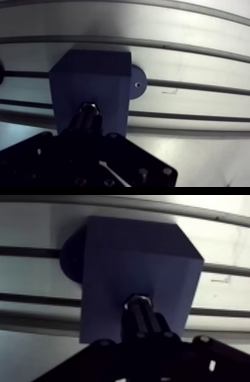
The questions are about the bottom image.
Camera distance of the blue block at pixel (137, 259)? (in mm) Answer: 165 mm
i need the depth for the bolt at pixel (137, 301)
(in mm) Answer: 178 mm
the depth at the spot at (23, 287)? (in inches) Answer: 9.7 in
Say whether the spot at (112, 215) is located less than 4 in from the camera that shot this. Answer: nope
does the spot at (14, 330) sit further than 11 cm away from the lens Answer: yep
